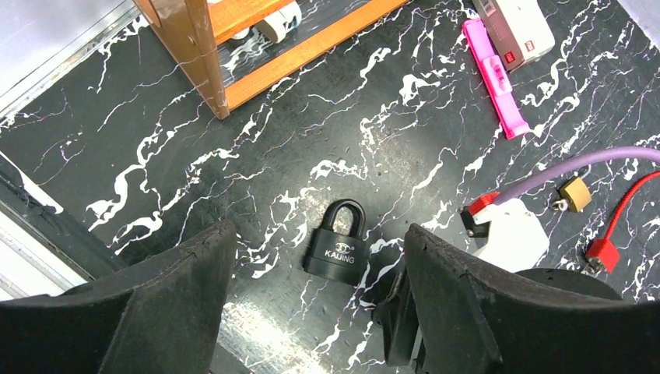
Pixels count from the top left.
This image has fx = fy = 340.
(1) If the black padlock at (x=335, y=260) and the brass padlock at (x=573, y=191) swapped places, on which side of the black padlock at (x=335, y=260) would the brass padlock at (x=573, y=191) then be in the image, left or right?
Solution: left
(2) To place a cup beside the brass padlock at (x=573, y=191) on the side away from the black padlock at (x=335, y=260), should it go right or left of the brass padlock at (x=573, y=191) in the image?
Solution: right
